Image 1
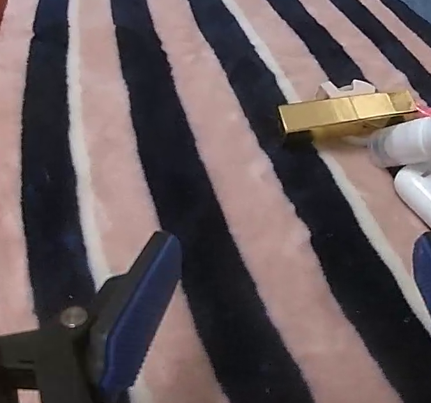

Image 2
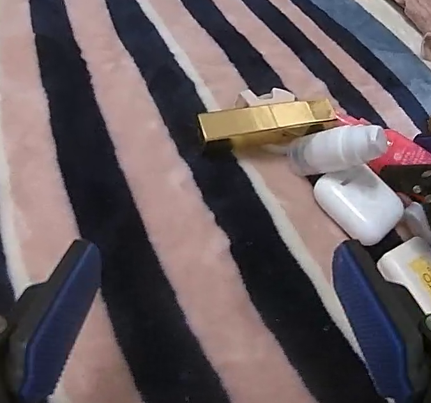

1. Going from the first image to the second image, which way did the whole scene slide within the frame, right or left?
Left
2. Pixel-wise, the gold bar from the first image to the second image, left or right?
Left
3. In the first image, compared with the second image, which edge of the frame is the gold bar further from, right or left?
Left
